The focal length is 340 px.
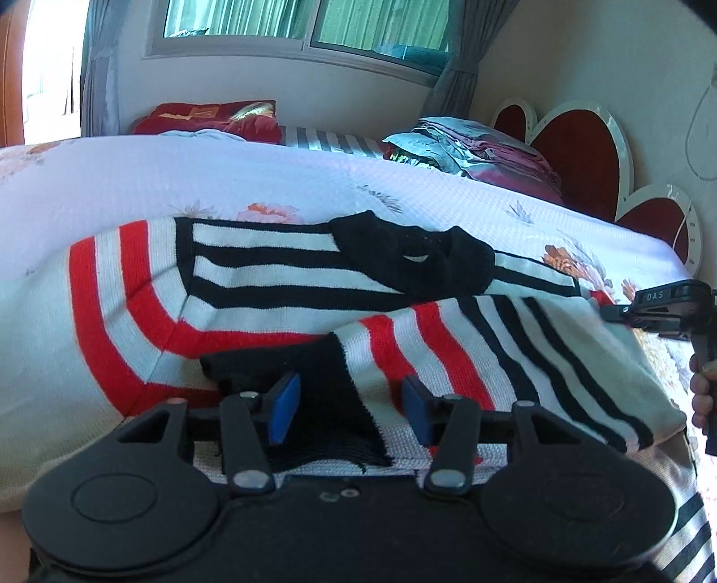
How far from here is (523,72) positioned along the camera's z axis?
4.511ft

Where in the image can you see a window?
(313, 22)

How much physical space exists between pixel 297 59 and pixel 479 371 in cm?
176.4

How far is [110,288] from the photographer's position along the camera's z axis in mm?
163

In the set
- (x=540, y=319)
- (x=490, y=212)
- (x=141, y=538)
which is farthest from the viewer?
(x=490, y=212)

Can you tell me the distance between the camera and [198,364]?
15.1cm

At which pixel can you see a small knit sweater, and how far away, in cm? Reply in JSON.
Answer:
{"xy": [278, 287], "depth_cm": 20.8}

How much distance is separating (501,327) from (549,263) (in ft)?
0.634

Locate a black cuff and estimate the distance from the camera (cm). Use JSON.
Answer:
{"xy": [331, 395], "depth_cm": 15.4}

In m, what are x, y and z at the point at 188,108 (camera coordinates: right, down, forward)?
(-0.772, -0.937, 1.252)

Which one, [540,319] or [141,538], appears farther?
[540,319]

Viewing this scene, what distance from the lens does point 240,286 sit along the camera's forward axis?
20.0 cm

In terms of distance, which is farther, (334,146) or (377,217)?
(334,146)

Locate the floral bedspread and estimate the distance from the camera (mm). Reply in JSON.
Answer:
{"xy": [223, 179], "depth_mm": 311}

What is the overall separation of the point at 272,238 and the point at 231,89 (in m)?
1.624

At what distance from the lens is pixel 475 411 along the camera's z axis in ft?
0.298

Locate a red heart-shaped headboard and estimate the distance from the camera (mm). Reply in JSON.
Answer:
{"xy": [582, 148], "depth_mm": 1068}

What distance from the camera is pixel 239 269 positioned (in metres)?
0.211

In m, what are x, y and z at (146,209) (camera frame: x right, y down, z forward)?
(-0.180, -0.084, 0.246)

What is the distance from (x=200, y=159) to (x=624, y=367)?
1.581ft

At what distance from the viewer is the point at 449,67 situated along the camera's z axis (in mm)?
1411

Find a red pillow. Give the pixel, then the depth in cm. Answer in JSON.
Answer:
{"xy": [206, 117], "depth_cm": 118.8}

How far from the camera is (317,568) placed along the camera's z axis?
0.128 feet
